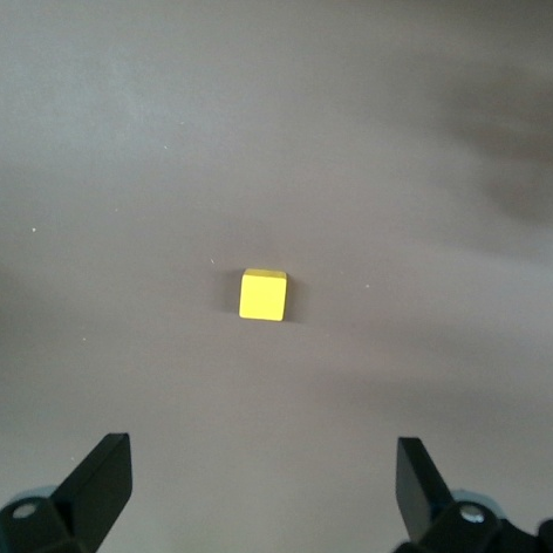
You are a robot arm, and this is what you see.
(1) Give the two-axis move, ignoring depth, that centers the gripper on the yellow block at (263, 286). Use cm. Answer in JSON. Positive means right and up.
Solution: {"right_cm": -2.5, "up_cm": 1.5}
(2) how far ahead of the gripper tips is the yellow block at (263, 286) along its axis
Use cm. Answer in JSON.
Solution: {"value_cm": 35.2}
